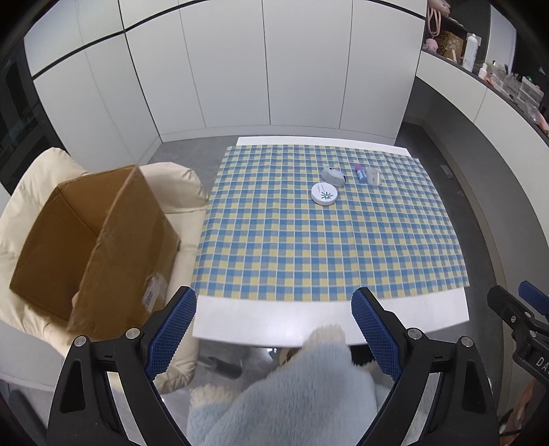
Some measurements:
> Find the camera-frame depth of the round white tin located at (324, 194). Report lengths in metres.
0.423 m
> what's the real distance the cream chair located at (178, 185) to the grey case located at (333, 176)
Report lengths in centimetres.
34.8 cm
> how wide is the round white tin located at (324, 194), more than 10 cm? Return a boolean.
false
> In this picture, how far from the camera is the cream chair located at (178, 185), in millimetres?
445 mm
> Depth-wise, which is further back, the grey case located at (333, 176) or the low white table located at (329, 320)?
the grey case
